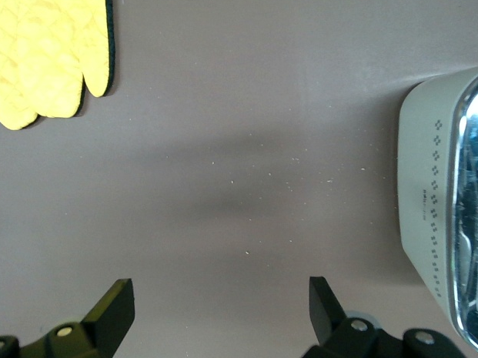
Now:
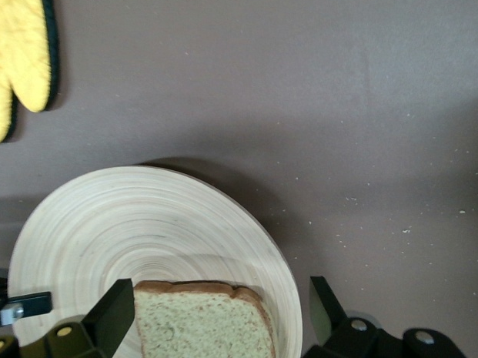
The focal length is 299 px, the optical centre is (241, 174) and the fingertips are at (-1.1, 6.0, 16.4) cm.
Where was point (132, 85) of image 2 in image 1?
[160, 81]
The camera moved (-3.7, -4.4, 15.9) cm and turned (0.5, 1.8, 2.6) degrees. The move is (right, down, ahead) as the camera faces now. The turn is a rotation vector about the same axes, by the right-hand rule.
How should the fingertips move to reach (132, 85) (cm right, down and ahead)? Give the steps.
Match in image 1: (160, 81)
Lens distortion: small
Without the rotation = (160, 81) rotated by (-0.5, -1.8, -2.6) degrees = (146, 87)
Parallax in x = 146 - 132 = 14 px
Pixels from centre = 146 - 241 = -95 px
Depth = (focal length * move right - pixels from centre * move ahead) / parallax = (299 * (-3.7) - (-95) * 15.9) / 14 = (-1106.3 - (-1510.5)) / 14 = 404.2 / 14 = 28.9 cm
Right of the camera = (x - centre x) * depth / focal length = (132 - 241) * 28.9 / 299 = -10.5 cm
Down from the camera = (y - centre y) * depth / focal length = (85 - 174) * 28.9 / 299 = -8.6 cm
Offset = (right, down, depth) - fingertips = (-10.5, -8.6, 28.9) - (-1.1, 6.0, 16.4) = (-9.4, -14.6, 12.5) cm
If I closed now, would that point be between the fingertips? no
